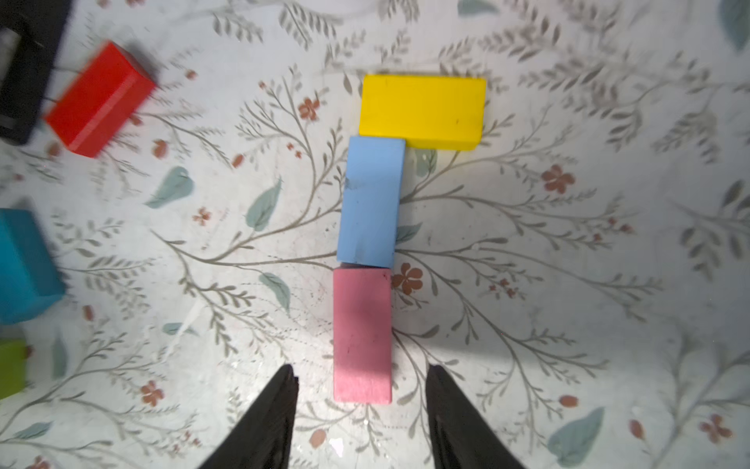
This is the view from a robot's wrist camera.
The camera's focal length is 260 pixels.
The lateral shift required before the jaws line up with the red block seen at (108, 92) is 15.1 cm to the left.
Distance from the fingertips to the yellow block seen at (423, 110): 11.6 cm.
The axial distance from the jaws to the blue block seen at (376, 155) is 7.2 cm.
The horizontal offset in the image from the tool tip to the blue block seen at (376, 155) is 0.5 cm to the right.
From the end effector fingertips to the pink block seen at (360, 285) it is 4.3 cm.
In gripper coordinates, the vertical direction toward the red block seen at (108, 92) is up.
